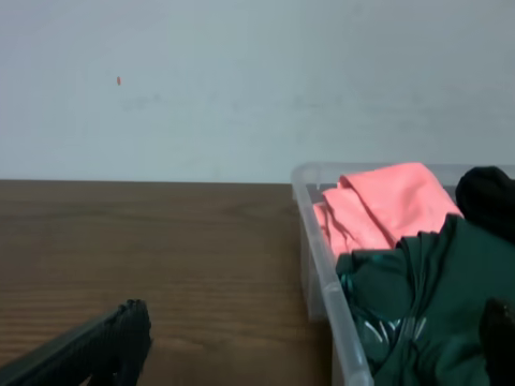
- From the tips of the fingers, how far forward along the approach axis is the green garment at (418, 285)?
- around 10.1 cm
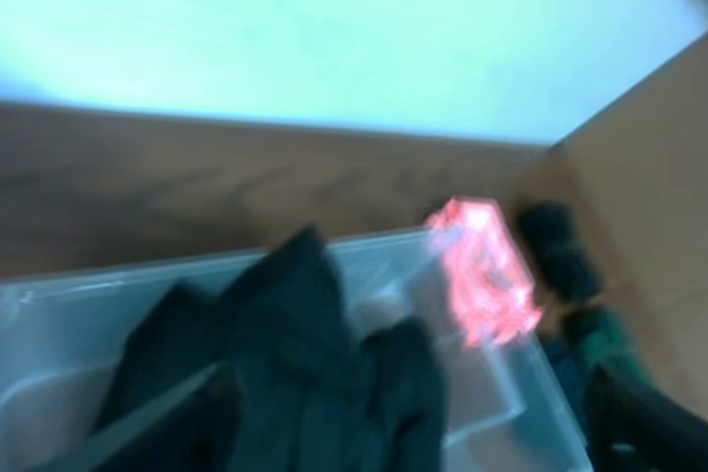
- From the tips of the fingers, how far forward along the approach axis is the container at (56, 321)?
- around 12.9 cm
